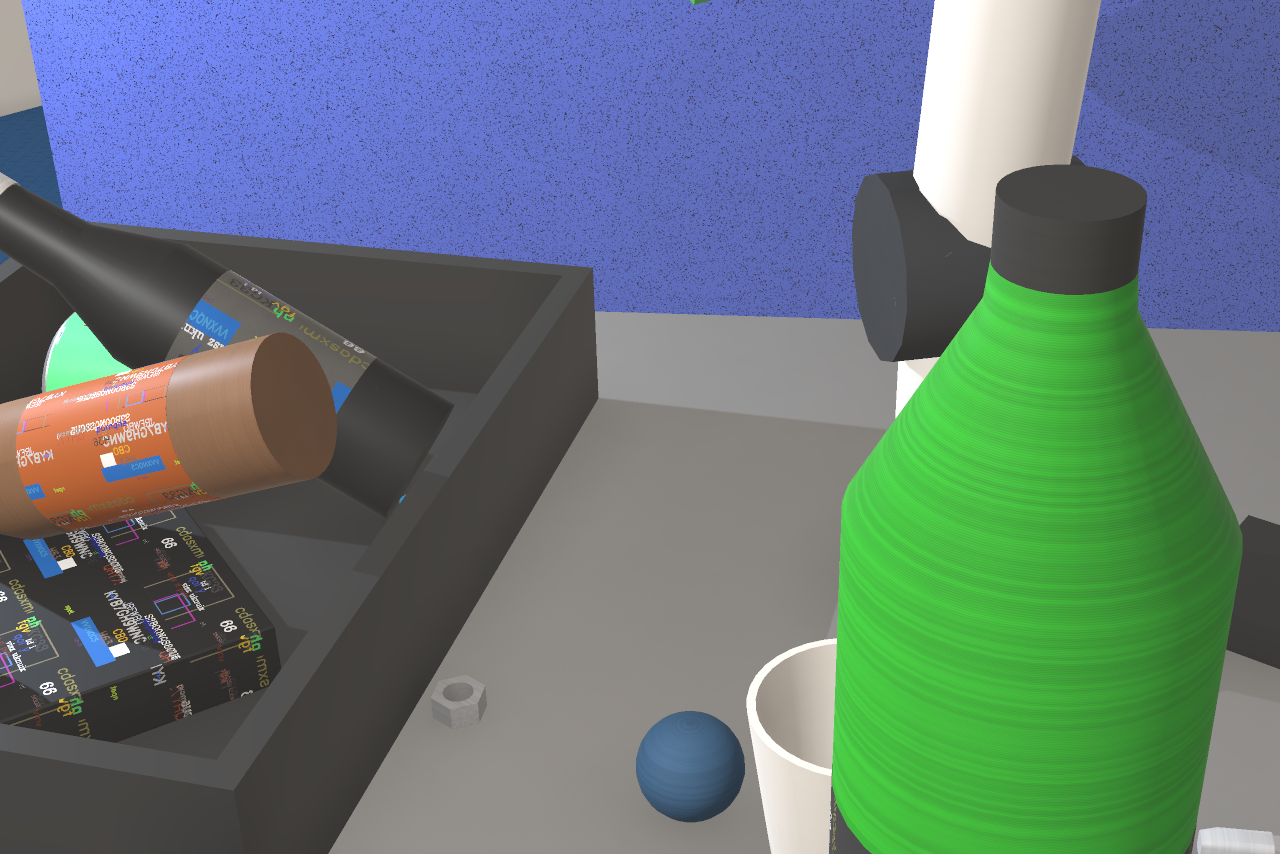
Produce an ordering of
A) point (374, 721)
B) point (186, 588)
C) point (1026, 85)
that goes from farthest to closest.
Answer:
point (186, 588), point (374, 721), point (1026, 85)

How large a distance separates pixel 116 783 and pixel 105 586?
17.9 centimetres

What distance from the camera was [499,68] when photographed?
129.4 cm

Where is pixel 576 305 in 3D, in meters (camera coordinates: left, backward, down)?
(0.031, -0.878, -0.060)

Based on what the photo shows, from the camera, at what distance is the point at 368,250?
924 mm

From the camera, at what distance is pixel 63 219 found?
30.71 inches

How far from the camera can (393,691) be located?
0.69 meters

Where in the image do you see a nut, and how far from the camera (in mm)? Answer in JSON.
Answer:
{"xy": [459, 701], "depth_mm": 704}

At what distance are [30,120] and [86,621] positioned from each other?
10.981 ft

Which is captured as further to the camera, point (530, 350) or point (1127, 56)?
point (1127, 56)

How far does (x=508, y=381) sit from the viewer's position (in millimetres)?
796

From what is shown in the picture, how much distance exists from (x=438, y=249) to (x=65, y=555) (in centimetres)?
64.5

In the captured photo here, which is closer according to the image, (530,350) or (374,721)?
(374,721)

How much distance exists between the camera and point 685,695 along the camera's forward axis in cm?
72.0

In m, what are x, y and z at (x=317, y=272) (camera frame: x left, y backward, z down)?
(0.167, -0.929, -0.080)

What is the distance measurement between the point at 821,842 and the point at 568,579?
24.4cm

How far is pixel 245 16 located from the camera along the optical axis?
1.30 m

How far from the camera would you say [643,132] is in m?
1.30

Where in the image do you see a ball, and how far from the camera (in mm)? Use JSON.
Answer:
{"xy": [690, 766], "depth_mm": 633}
